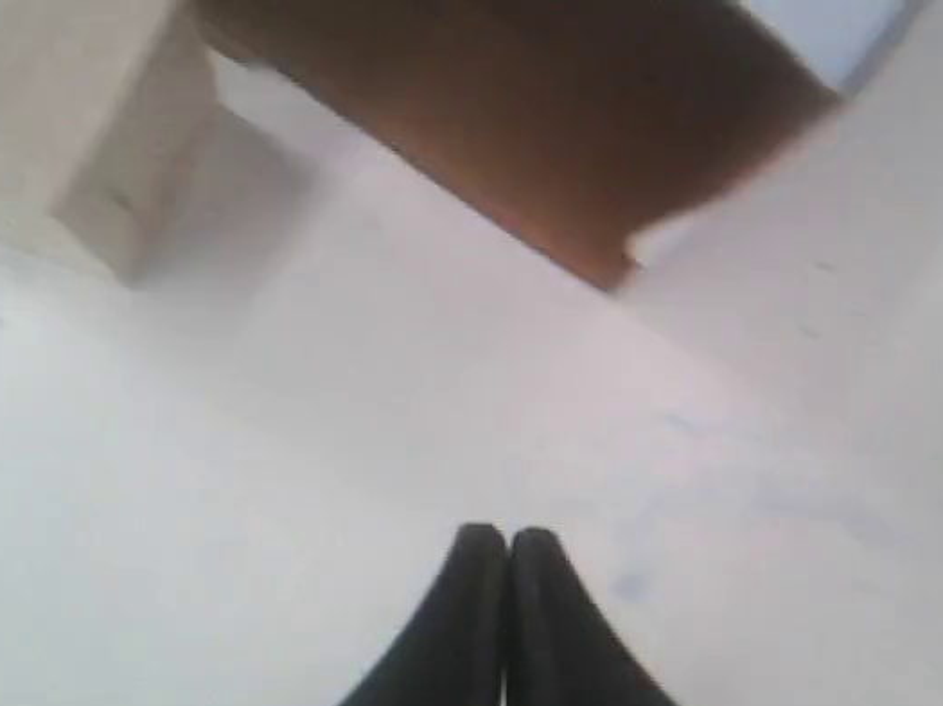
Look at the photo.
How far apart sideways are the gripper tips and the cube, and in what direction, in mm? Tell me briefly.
Around 97 mm to the left.
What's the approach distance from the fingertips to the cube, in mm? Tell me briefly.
104 mm in the pointing direction.
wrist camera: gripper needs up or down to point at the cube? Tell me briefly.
Head up to aim at the cube.
